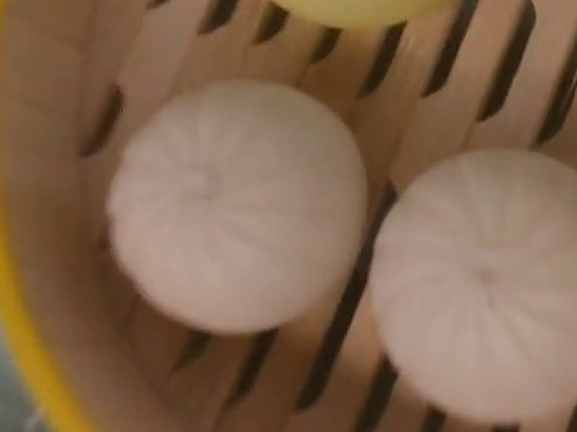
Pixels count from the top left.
**Question:** Roughly how far is the spot at 75,182 from the spot at 365,318 in the actual scene?
(A) 7.2cm
(B) 11.3cm
**Answer:** (A)

**Question:** How far off is the spot at 152,22 from whoever took this picture?
(A) 25.1cm
(B) 13.9cm
**Answer:** (A)

**Question:** how far the spot at 534,82 from the spot at 48,338
(A) 2.5cm
(B) 5.2cm
(C) 10.9cm
**Answer:** (C)

